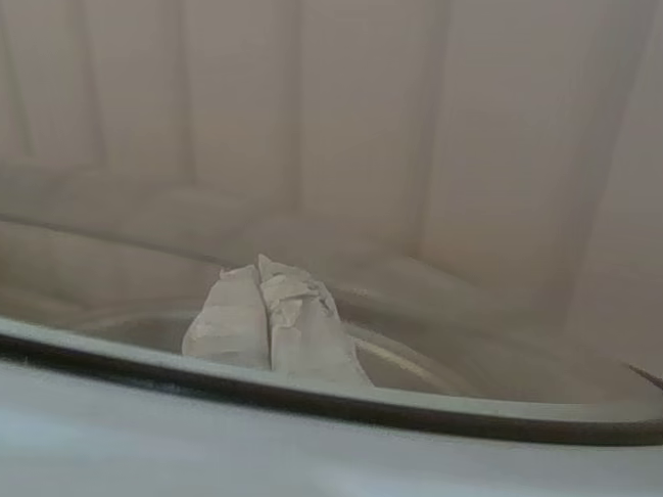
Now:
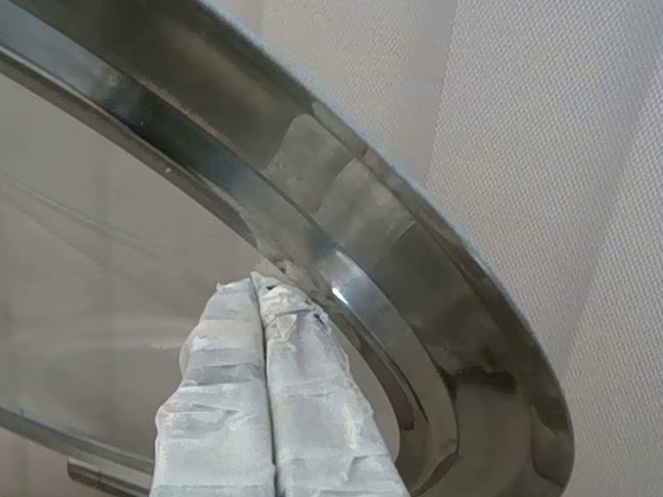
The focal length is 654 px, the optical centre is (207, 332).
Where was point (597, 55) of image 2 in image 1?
out of view
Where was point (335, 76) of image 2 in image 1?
out of view
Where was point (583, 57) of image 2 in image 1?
out of view
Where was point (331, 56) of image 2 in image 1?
out of view
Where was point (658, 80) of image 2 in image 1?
out of view
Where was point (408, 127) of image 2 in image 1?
out of view
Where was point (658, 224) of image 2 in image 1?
out of view
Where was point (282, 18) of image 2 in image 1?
out of view
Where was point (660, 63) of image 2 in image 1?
out of view
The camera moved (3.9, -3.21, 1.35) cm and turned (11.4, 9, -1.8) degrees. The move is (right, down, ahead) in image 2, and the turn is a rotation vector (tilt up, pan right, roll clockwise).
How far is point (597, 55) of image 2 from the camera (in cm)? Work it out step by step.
Same point in image 1: out of view, so can't triangulate
Depth by eye: about 23.1 cm
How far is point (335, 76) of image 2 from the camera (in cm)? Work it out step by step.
Same point in image 1: out of view, so can't triangulate
Depth by eye: about 27.2 cm
